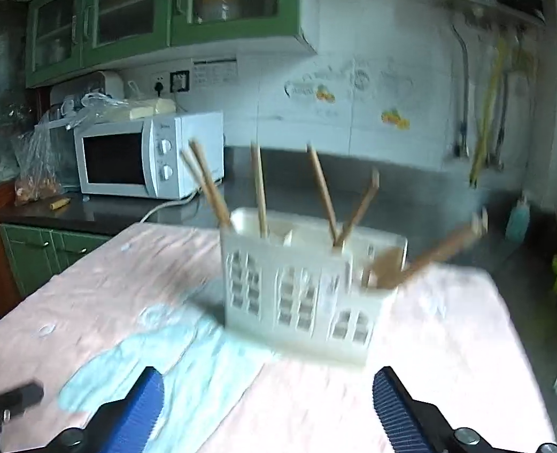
[request] Determine whether the spot at column 39, row 277 is located at a distance greater than 2 meters from the camera.
[reply] No
[request] Which sits further from the lens, the spot at column 407, row 132 or the spot at column 204, row 402? Answer in a sentence.
[reply] The farther one is the spot at column 407, row 132.
[request] Checking: how far is the spot at column 227, row 165 from the spot at column 502, row 145 (meters)? Tell me briefly.
[reply] Estimated: 0.996 meters.
[request] Distance of the spot at column 502, row 145 from the lens (meters)? Tell me briefly.
[reply] Roughly 0.916 meters from the viewpoint.
[request] Check whether the spot at column 227, row 165 lies at a greater depth than the spot at column 263, row 27.
[reply] Yes
[request] Could you estimate how far the spot at column 504, row 180 is from the camera (meters)? Answer in a sentence.
[reply] That's 0.953 meters.
